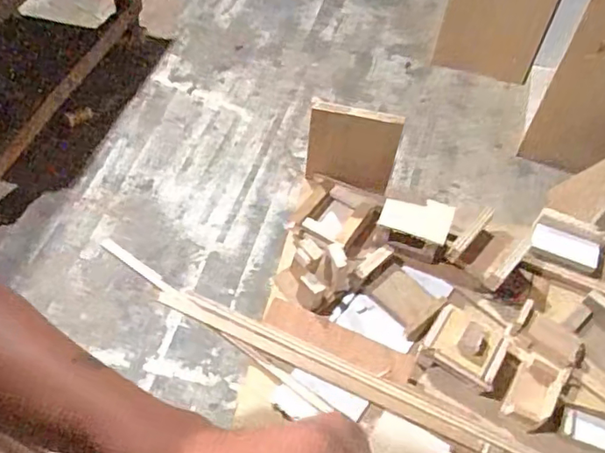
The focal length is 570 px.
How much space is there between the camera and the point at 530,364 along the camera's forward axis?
28.21 inches

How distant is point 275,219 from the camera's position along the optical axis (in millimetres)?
1858

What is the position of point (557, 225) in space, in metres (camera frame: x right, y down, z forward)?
(0.370, 0.001, 0.830)

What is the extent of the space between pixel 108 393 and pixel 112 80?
2136 mm

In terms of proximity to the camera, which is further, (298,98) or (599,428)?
(298,98)

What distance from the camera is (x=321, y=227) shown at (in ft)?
2.669

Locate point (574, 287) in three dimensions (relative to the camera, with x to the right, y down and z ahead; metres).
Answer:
(0.381, 0.087, 0.792)

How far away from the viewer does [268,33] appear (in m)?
2.462

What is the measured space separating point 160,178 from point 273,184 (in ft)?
1.277

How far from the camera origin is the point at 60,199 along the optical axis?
6.215ft

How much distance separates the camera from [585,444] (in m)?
0.663

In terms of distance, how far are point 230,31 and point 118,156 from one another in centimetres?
82.6

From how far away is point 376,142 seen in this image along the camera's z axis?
0.810 meters

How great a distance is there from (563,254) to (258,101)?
1575 millimetres

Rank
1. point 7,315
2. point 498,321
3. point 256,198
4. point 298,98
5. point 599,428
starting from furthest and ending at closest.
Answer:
point 298,98
point 256,198
point 498,321
point 599,428
point 7,315

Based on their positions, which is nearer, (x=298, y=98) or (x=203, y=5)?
(x=298, y=98)

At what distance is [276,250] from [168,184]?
46.0 centimetres

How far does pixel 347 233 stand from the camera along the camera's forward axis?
2.663ft

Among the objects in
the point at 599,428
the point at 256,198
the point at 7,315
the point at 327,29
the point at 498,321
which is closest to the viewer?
the point at 7,315

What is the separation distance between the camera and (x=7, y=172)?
192.1 cm

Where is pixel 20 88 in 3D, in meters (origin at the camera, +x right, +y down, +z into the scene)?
(-0.988, -0.476, 2.038)

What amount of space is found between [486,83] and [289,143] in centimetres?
80.6

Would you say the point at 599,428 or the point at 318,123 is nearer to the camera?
the point at 599,428
